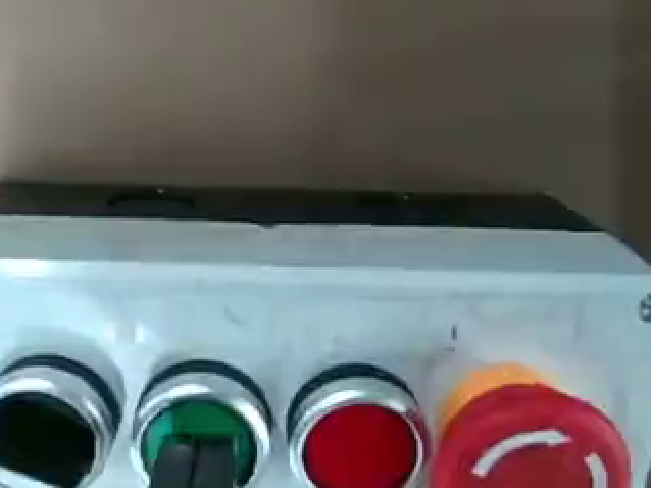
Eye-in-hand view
Looking at this photo, what's the depth of the point at (439, 319) in inches? A rough figure will do. Format: JSON
Answer:
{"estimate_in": 7}
Range to the green button @ (203, 427) in inches? A rough figure will do. Format: JSON
Answer:
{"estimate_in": 6}
Range to the red button @ (364, 452) in inches? A rough figure will do. Format: JSON
Answer:
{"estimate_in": 7}
Given the point at (372, 262) and the point at (590, 86), return the one closer to the camera. Format: JSON
Answer:
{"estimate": "point at (372, 262)"}
Please report the distance between the lens and the point at (15, 342). (Unit: inches) A rough figure will do. Format: JSON
Answer:
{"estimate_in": 6}
